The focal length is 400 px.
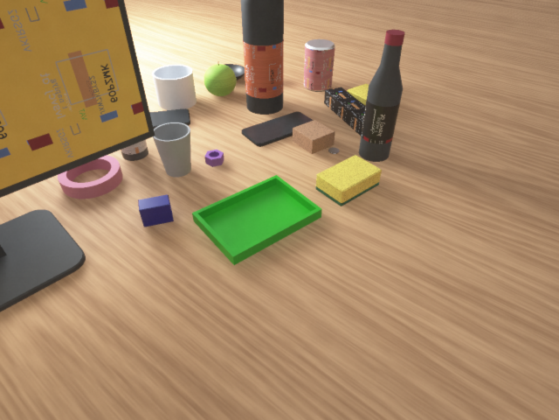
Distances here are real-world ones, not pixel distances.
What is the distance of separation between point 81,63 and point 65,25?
47mm

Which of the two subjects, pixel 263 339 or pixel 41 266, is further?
pixel 41 266

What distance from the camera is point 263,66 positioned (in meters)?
0.85

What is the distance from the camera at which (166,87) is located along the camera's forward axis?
35.51 inches

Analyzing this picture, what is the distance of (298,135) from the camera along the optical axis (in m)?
0.81

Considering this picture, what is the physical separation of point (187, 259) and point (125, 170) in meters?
0.28

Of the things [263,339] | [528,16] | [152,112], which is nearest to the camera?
[263,339]

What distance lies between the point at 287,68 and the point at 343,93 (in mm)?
279

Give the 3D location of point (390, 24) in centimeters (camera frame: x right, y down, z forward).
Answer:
(41.6, -69.3, 148.0)

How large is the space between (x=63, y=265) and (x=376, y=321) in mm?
433

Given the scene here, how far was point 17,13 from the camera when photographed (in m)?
0.44

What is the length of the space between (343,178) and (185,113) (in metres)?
0.44

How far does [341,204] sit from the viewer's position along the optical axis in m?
0.67

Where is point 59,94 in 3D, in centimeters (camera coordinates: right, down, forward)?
(-28.3, -14.9, 51.1)

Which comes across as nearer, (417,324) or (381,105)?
(417,324)

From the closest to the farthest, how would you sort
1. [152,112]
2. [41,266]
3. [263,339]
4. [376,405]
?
[376,405]
[263,339]
[41,266]
[152,112]

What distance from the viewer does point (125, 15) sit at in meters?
0.52

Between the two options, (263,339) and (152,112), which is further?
(152,112)

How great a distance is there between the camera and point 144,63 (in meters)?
1.17

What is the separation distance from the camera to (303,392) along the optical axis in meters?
0.43

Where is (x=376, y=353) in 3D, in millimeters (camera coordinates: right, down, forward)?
(114, 167, 465)

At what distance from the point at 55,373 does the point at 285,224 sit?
358 millimetres

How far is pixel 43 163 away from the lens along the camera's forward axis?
1.760 ft
